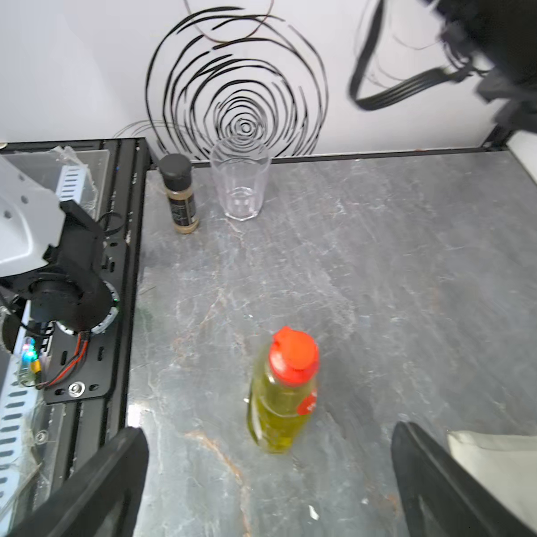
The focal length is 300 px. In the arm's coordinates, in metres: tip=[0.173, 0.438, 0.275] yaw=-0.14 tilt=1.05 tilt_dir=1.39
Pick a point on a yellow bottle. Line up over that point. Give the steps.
Yellow bottle: at (283, 396)
Spot straight below the gripper: (251, 468)
Gap right in the image ~ 0.014 m
Gap up in the image ~ 0.030 m
Image right, in the arm's axes = (cos(yaw), sin(yaw)) = (cos(-0.14), sin(-0.14)) = (0.990, -0.140)
Image up, in the arm's axes = (-sin(yaw), cos(yaw)) = (0.140, 0.990)
Move = gap right * image right + gap up * image up = 0.014 * (0.990, -0.140) + 0.030 * (0.140, 0.990) = (0.018, 0.028) m
Target = tip + move = (0.173, 0.438) + (0.018, 0.028) = (0.191, 0.466) m
Distance to move = sqrt(0.018**2 + 0.028**2) = 0.033 m
Already lined up (within 0.02 m)? 0.033 >= 0.02, so no
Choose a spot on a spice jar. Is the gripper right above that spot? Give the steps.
Spice jar: at (175, 166)
Spot straight below the gripper: (251, 468)
Gap right in the image ~ -0.110 m
Gap up in the image ~ 0.292 m
Image right, in the arm's axes = (cos(yaw), sin(yaw)) = (cos(-0.14), sin(-0.14)) = (0.990, -0.140)
Image up, in the arm's axes = (-sin(yaw), cos(yaw)) = (0.140, 0.990)
Move = gap right * image right + gap up * image up = -0.110 * (0.990, -0.140) + 0.292 * (0.140, 0.990) = (-0.068, 0.304) m
Target = tip + move = (0.173, 0.438) + (-0.068, 0.304) = (0.105, 0.742) m
Distance to move = sqrt((-0.068)**2 + 0.304**2) = 0.312 m
Lined up (within 0.02 m)? 0.312 >= 0.02, so no
